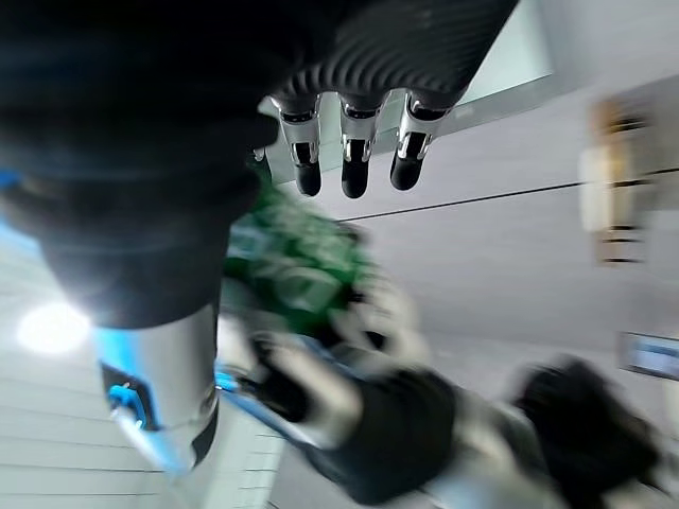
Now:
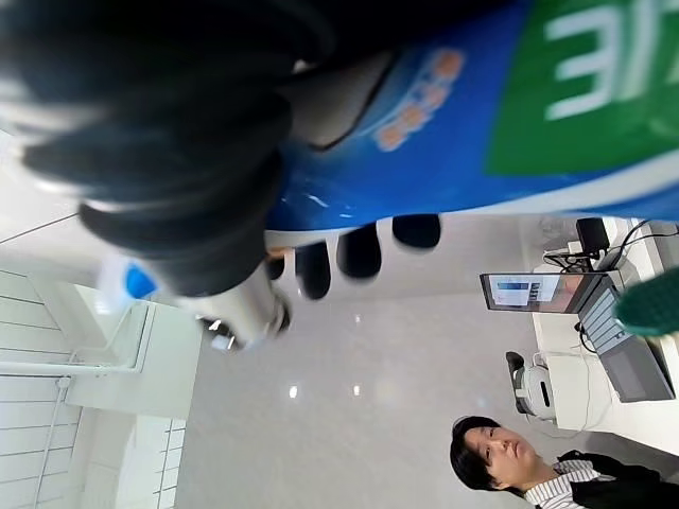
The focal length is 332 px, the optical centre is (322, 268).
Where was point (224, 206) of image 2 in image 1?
on the gripper
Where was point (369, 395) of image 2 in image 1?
hidden
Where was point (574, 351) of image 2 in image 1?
out of view
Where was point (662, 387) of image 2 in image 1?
out of view
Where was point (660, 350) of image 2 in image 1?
out of view
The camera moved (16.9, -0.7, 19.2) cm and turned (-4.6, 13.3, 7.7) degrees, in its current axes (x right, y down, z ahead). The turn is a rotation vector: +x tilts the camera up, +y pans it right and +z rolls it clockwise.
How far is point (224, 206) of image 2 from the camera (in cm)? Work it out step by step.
Match in image 1: it moves with the camera, so can't triangulate
Depth by eye ≈ 7.2 cm
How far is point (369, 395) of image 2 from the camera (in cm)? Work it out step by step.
Match in image 1: hidden, so can't triangulate
Depth by eye ≈ 156.7 cm
